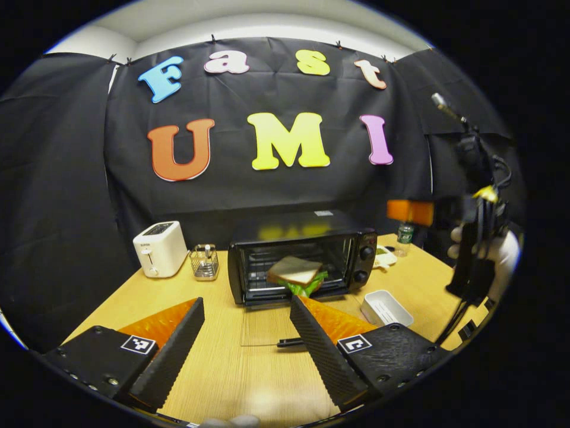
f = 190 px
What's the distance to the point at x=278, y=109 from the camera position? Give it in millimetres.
approximately 700 mm
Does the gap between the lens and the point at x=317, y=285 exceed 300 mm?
yes
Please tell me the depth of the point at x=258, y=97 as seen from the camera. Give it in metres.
approximately 0.672 m
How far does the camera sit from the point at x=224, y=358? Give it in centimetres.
approximately 23.7 cm
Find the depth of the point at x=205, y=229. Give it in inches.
approximately 27.9 in
